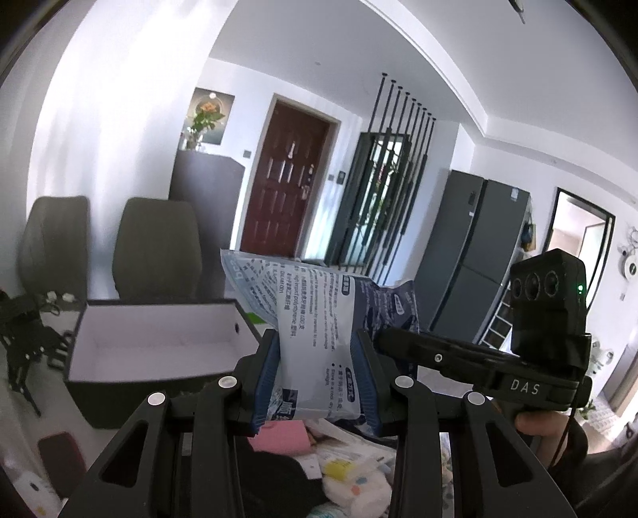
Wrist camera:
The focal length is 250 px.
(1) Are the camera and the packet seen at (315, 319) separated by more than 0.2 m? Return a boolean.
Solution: false
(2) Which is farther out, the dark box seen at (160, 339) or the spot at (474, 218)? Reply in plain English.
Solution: Ranking the dark box seen at (160, 339) and the spot at (474, 218) by depth, the farther comes out as the spot at (474, 218).
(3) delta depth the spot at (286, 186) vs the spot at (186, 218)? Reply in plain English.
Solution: The depth gap between the spot at (186, 218) and the farther spot at (286, 186) is 1.99 m.
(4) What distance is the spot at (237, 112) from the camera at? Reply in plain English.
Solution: Judging by eye, the spot at (237, 112) is 2.14 m from the camera.
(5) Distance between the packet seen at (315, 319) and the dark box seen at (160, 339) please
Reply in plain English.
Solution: A straight line from the packet seen at (315, 319) to the dark box seen at (160, 339) would be 0.43 m long.
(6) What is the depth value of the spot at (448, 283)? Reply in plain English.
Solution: The camera sees the spot at (448, 283) at a depth of 2.14 m.
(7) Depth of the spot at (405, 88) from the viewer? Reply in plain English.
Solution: From the viewpoint of this photo, the spot at (405, 88) is 1.73 m away.
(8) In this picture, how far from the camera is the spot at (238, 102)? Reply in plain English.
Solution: Judging by eye, the spot at (238, 102) is 2.08 m from the camera.
